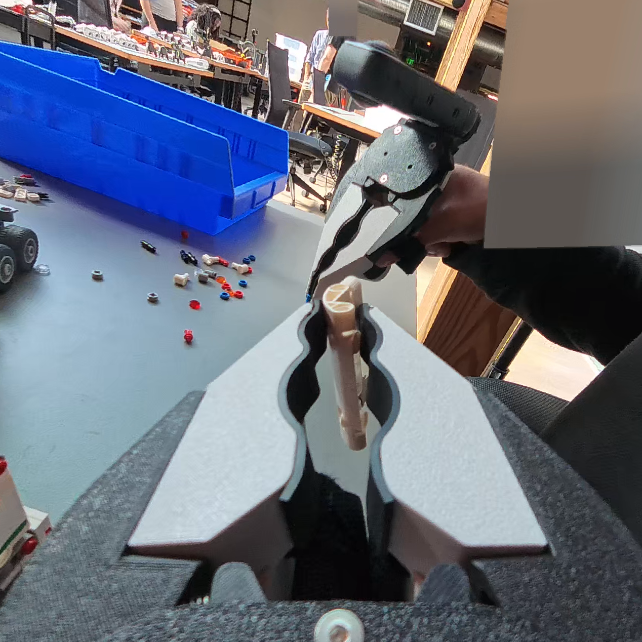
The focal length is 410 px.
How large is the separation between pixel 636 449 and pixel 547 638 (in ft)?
0.768

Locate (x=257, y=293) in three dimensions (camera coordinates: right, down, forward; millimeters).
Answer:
(-56, -23, 381)

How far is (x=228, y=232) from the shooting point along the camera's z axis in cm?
48.8

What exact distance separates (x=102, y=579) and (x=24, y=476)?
6.14 inches

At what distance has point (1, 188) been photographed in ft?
1.344

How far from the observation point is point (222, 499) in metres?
0.070

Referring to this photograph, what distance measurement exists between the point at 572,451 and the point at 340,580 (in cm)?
18.4

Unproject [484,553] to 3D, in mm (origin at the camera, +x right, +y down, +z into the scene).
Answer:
(26, 36, 59)

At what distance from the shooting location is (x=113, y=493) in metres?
0.072

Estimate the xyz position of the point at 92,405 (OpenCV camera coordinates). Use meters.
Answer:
(-0.120, 0.046, 0.222)

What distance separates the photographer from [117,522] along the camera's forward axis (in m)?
0.067

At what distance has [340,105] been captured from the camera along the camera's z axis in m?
4.531

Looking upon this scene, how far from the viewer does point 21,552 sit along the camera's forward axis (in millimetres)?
142

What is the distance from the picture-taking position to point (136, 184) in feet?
1.505

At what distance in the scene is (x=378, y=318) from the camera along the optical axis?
4.88 inches
